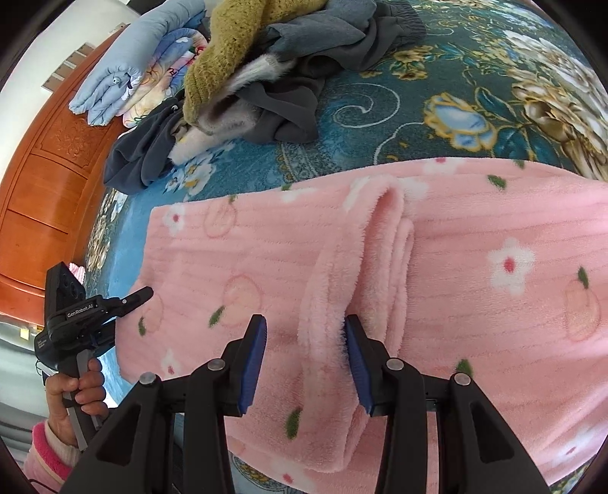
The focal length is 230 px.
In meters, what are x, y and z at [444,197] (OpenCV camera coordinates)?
(0.089, -0.040, 0.124)

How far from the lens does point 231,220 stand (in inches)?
7.51

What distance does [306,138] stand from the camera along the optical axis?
21.3cm

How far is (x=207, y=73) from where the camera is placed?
15.5 cm

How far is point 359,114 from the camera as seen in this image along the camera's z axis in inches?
8.06

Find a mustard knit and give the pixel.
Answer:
[224,49]

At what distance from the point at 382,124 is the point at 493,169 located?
11.6 centimetres

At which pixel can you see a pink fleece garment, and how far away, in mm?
[475, 236], 111 mm

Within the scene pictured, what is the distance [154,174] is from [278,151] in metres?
0.291

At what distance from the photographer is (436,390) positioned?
2.50 inches

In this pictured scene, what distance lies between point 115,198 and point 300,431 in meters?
0.876

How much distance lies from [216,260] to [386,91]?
0.252 metres

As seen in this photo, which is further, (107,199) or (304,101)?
(107,199)

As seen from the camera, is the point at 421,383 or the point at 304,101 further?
the point at 304,101

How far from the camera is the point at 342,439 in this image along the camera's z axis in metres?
0.096

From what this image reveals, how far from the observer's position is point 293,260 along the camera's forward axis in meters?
0.157

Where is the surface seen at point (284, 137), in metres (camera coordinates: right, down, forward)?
(-0.020, -0.132, 0.224)

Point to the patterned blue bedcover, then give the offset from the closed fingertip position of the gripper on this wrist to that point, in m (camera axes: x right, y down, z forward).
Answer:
[380, 99], offset (0.082, -0.211, 0.068)

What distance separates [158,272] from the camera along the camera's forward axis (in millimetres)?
234

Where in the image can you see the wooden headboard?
(49, 182)

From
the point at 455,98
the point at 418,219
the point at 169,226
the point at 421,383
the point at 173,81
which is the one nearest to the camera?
the point at 421,383
